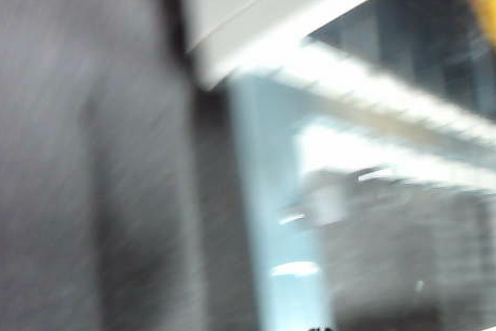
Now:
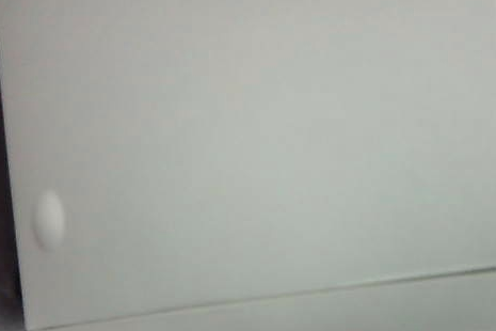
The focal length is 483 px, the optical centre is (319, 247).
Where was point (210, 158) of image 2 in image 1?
out of view
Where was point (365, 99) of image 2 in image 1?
out of view
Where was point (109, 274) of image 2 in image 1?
out of view
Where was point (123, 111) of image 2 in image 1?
out of view
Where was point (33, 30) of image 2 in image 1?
out of view
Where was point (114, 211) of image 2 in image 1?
out of view
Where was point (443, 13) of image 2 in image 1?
out of view
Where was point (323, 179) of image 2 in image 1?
out of view
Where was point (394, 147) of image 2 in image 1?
out of view
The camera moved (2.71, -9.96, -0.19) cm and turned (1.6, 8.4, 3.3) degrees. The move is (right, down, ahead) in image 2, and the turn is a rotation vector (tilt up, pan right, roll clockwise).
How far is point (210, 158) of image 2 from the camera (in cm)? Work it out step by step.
Match in image 1: out of view, so can't triangulate
Estimated depth ≈ 10.9 cm
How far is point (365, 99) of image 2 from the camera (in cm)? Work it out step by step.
Match in image 1: out of view, so can't triangulate
Estimated depth ≈ 9.2 cm
